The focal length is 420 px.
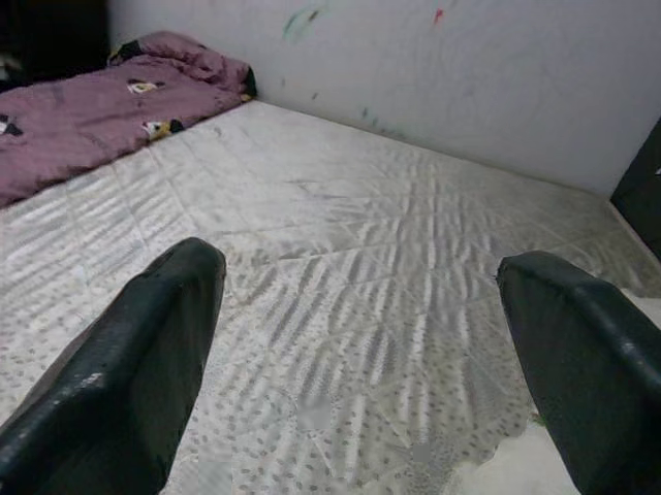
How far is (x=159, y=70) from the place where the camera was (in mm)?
1395

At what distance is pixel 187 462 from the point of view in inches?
16.95

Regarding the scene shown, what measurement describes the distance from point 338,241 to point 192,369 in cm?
75.1

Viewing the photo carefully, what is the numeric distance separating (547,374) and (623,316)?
0.068 ft

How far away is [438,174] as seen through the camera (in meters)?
1.233

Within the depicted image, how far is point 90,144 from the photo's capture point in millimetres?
923

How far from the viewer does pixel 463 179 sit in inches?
48.83

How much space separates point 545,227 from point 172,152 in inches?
37.58

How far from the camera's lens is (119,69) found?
1368 mm

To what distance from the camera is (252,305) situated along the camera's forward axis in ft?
2.087

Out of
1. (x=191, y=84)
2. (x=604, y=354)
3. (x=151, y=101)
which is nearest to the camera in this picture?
(x=604, y=354)

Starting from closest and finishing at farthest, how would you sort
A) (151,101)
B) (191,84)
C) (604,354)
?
(604,354) → (151,101) → (191,84)

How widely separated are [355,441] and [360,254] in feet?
1.265

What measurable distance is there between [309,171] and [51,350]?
27.85 inches

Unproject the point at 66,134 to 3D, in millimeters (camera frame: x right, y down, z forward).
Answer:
(-589, -241, 941)

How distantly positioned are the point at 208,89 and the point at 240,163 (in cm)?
46.8

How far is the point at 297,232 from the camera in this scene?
0.830 meters

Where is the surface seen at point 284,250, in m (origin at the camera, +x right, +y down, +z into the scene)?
(-0.084, 0.014, 0.772)

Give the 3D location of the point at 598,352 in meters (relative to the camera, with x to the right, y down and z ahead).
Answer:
(0.043, 0.018, 0.068)

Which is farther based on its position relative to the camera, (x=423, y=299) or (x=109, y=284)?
(x=423, y=299)

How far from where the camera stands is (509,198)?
46.90 inches

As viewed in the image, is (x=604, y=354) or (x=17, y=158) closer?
(x=604, y=354)

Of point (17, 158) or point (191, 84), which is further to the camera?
point (191, 84)
